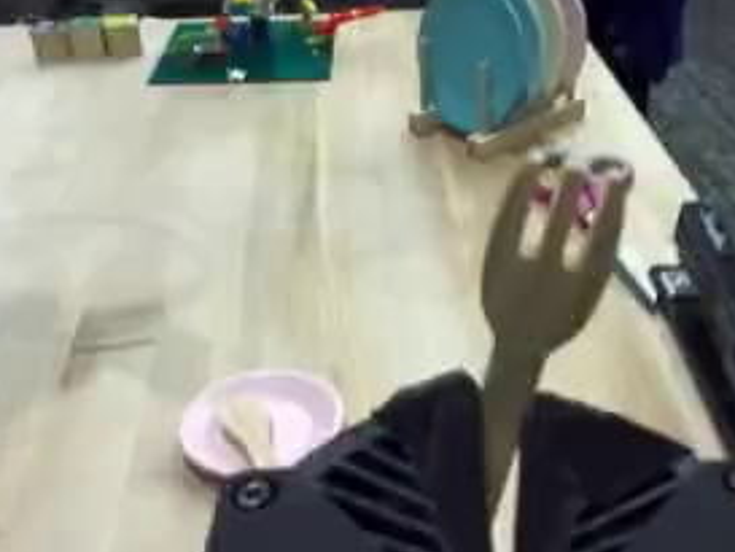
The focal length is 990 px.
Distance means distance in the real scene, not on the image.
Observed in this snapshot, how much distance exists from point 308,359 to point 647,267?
22.3cm

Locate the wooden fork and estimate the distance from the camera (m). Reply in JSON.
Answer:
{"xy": [539, 327], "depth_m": 0.192}

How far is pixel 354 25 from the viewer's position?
3.370 ft

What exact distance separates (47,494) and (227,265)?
0.683 ft

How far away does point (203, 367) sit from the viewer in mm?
551

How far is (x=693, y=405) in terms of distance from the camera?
0.492m

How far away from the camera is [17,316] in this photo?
606 mm

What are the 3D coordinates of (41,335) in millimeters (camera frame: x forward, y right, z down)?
(587, -183, 34)

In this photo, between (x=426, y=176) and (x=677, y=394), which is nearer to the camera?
(x=677, y=394)

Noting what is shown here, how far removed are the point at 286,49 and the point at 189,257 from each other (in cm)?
37.7

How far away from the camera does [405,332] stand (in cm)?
56.6

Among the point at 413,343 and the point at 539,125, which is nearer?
the point at 413,343

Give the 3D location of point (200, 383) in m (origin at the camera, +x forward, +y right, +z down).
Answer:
(0.537, -0.087, 0.058)

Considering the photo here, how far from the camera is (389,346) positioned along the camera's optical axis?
556 mm

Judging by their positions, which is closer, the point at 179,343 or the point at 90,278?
the point at 179,343

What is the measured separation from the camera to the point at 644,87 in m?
2.109

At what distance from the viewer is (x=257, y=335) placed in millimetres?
573

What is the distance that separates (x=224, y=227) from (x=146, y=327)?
0.119 metres
